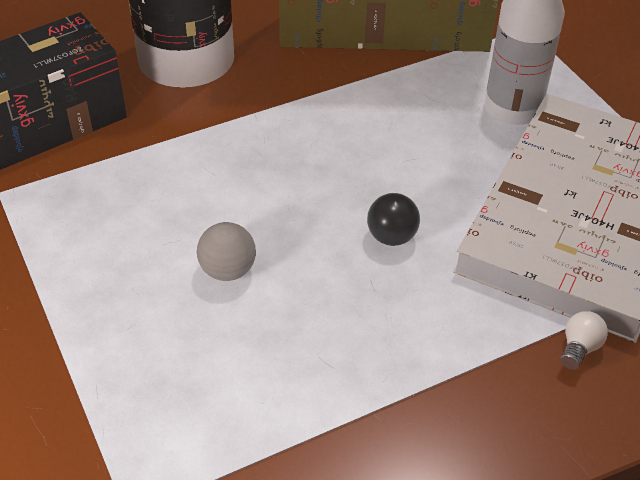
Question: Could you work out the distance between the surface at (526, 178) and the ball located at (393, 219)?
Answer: Looks like 12.0 centimeters.

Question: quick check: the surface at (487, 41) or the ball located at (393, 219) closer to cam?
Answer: It's the ball located at (393, 219).

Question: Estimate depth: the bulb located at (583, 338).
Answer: Estimated at 67.4 centimeters.

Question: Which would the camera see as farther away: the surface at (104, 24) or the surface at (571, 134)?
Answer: The surface at (104, 24) is the farther one.

